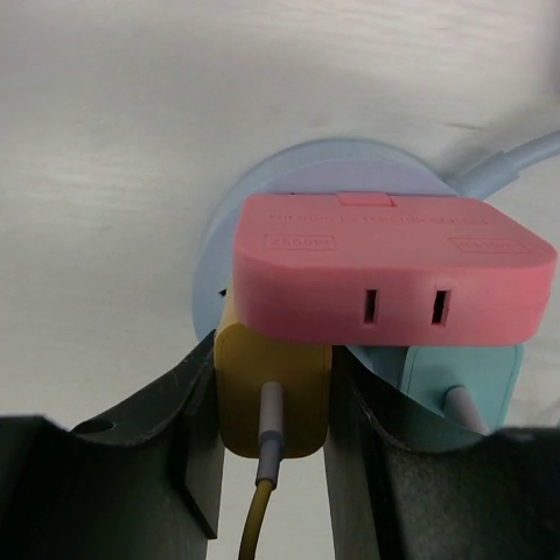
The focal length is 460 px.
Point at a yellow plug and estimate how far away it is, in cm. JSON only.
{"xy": [250, 361], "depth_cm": 10.7}
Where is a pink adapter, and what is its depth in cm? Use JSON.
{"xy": [369, 268], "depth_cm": 8.5}
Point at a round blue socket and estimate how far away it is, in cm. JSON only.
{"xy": [322, 166], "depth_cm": 14.2}
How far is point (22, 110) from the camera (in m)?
0.149
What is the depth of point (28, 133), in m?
0.152
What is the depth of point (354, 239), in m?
0.097
